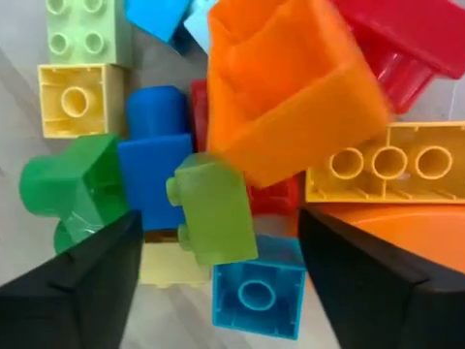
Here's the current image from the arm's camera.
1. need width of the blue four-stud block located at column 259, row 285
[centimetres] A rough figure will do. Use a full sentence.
The width across the blue four-stud block located at column 259, row 285 works out to 3cm.
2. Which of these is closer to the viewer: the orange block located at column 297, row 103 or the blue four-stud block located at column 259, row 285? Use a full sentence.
Comparing the orange block located at column 297, row 103 with the blue four-stud block located at column 259, row 285, the nearer to the camera is the orange block.
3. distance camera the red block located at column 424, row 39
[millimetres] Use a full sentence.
From the viewpoint of this photo, the red block located at column 424, row 39 is 106mm away.
